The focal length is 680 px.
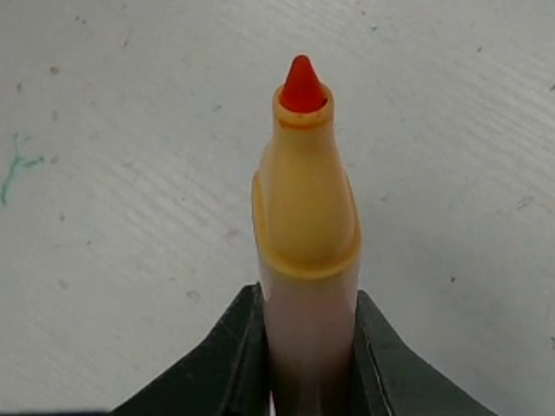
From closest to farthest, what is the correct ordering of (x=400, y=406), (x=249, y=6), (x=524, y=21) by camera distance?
(x=400, y=406), (x=524, y=21), (x=249, y=6)

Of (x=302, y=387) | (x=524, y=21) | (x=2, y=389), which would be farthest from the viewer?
(x=2, y=389)

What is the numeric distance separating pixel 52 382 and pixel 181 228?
75mm

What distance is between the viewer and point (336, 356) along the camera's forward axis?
11.5 cm

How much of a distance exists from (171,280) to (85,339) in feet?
0.130

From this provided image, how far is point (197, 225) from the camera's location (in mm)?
230

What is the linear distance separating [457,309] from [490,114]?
0.061 m

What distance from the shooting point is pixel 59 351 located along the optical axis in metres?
0.246

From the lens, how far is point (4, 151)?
251mm

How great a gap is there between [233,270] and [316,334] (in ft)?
0.392

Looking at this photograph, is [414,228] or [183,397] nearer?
[183,397]

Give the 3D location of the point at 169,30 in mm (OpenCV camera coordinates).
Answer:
(-36, -60, 232)

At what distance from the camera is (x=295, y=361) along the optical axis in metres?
0.116

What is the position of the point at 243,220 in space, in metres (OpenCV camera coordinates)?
(-0.011, 0.004, 0.226)

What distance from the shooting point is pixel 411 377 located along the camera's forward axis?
0.094m

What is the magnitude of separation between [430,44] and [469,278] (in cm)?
7.4

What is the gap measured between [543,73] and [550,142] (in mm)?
21

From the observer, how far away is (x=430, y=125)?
20.8cm

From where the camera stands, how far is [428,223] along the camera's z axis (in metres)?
0.209

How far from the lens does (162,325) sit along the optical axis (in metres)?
0.234

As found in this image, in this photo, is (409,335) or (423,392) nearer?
(423,392)

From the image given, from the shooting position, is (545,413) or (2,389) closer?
(545,413)

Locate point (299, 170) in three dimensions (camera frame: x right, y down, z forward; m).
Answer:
(0.003, -0.005, 0.089)
